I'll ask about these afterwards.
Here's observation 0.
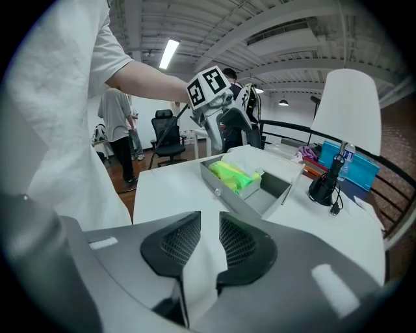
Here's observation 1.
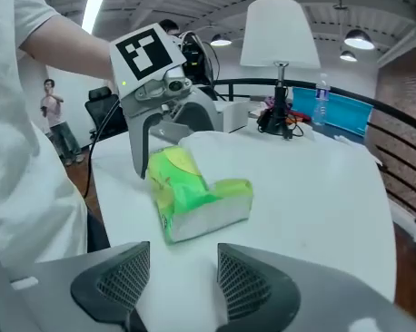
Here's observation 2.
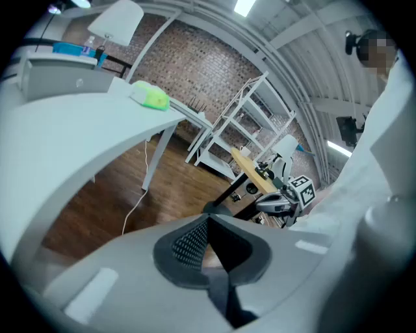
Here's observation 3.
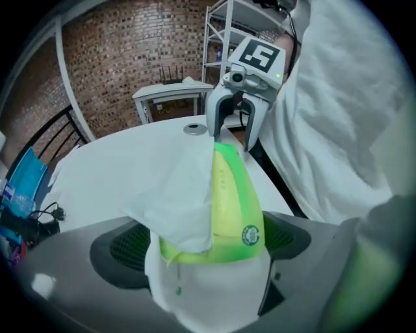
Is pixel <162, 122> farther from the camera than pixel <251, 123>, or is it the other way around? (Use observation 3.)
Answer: pixel <162, 122>
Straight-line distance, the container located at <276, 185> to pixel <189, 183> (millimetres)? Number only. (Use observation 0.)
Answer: 251
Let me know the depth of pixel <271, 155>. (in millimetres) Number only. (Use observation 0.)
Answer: 333
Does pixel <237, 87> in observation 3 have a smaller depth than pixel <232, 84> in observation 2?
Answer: yes
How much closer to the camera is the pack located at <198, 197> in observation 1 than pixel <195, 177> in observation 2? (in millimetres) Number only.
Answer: 1316
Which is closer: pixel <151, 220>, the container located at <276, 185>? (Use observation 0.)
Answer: pixel <151, 220>
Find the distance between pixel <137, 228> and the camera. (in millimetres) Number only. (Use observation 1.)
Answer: 144
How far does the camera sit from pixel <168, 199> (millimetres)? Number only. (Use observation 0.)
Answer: 243
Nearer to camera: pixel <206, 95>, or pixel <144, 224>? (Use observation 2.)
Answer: pixel <144, 224>
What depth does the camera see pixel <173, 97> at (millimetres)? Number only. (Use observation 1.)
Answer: 182
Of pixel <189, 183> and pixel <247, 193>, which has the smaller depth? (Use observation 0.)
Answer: pixel <247, 193>
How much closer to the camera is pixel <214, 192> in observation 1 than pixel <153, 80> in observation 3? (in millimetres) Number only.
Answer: 935
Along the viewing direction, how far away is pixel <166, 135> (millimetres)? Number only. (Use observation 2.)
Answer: 616
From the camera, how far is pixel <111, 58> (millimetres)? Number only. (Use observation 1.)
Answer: 110
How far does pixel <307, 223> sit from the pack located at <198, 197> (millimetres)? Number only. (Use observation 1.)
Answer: 144
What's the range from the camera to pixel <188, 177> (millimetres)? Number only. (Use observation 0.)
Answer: 339
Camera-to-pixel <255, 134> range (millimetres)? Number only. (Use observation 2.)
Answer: 1515
